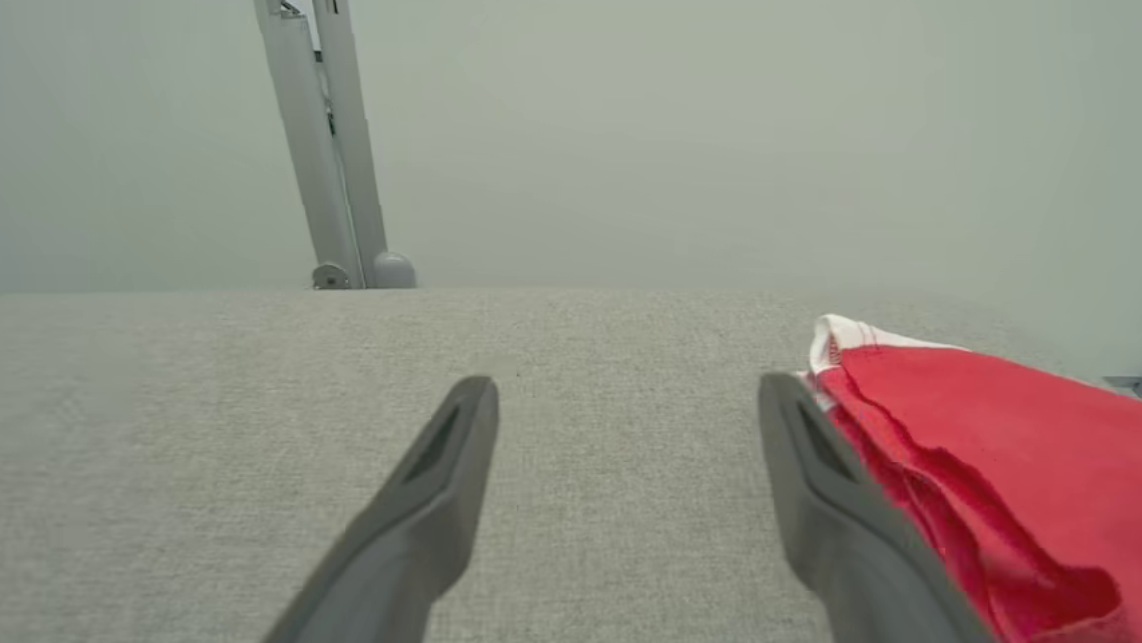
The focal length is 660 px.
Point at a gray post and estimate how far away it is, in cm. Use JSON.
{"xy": [308, 90], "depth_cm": 59.1}
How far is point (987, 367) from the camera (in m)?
0.249
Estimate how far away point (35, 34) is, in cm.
54.6
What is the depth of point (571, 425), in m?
0.273
